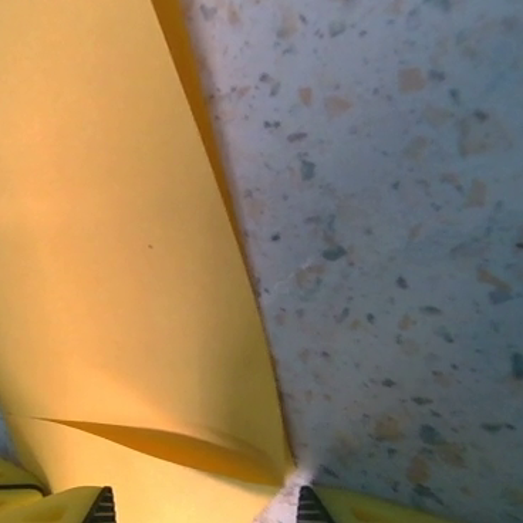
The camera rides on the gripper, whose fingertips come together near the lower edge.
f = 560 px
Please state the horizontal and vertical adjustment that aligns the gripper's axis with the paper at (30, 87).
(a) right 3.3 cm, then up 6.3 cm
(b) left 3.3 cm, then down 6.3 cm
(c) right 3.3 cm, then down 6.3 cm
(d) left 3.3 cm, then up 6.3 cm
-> d
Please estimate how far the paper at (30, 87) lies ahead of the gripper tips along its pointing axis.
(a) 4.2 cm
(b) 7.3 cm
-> a
